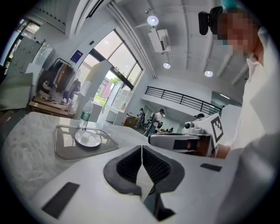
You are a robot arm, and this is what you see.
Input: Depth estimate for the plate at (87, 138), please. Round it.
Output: approximately 0.3 meters
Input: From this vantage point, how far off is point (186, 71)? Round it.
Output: approximately 4.5 meters
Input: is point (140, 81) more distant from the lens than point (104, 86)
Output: yes
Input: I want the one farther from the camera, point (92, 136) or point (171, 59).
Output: point (171, 59)
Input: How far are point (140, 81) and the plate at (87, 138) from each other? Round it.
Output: approximately 5.3 meters
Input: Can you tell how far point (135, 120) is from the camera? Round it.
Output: approximately 5.6 meters
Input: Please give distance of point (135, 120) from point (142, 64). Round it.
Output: approximately 4.6 meters
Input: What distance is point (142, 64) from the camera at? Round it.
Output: approximately 4.5 meters
